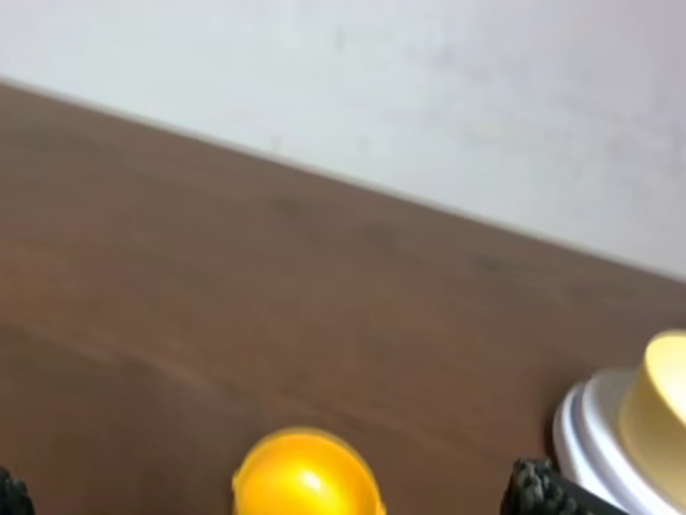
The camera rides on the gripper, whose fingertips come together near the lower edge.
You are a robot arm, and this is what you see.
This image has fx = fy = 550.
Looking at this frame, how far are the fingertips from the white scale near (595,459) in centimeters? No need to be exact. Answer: Roughly 28 cm.
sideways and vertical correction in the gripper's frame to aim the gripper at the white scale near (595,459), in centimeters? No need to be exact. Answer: Right: 18 cm, then down: 14 cm.
